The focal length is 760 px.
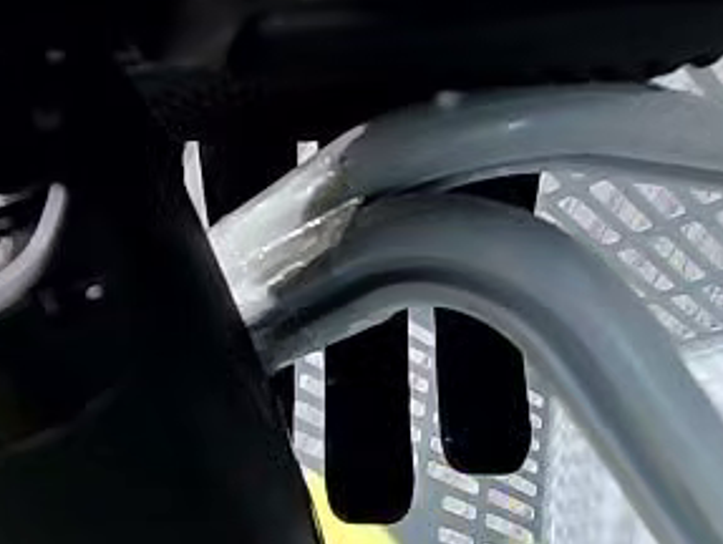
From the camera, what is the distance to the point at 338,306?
8.0 cm

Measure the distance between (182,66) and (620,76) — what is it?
0.118 ft

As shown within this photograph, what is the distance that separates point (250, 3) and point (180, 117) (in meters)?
0.01

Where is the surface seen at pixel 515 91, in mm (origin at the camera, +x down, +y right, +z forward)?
(-16, 14, 73)

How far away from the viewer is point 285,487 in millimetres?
67

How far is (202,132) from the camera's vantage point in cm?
7.0

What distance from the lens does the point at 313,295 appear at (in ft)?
0.26

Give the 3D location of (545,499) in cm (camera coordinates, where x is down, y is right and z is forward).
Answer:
(12.5, 10.0, 41.0)

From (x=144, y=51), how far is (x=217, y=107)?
0.01m

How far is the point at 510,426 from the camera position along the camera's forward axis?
0.361 ft

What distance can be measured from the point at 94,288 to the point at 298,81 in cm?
2.2

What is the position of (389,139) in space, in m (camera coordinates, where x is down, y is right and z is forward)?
(-0.012, 0.002, 0.075)

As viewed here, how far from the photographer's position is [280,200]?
83 mm

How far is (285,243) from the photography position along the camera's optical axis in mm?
82

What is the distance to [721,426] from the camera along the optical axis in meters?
0.09

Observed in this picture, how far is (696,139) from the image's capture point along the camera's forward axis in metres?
0.10
